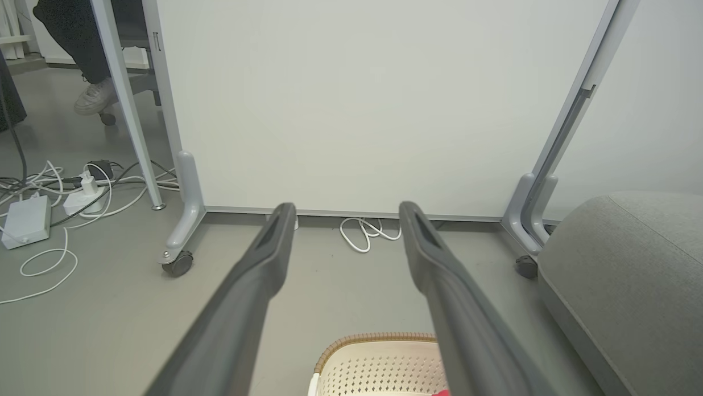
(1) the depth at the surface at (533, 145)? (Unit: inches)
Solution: Maybe 29.3 in.
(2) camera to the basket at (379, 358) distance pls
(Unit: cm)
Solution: The depth is 44.8 cm.
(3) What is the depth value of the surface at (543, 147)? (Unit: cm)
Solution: Close to 75.2 cm.
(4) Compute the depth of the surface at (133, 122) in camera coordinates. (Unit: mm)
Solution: That's 760 mm.
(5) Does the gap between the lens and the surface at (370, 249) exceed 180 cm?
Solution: no
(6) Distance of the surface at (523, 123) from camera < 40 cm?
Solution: no
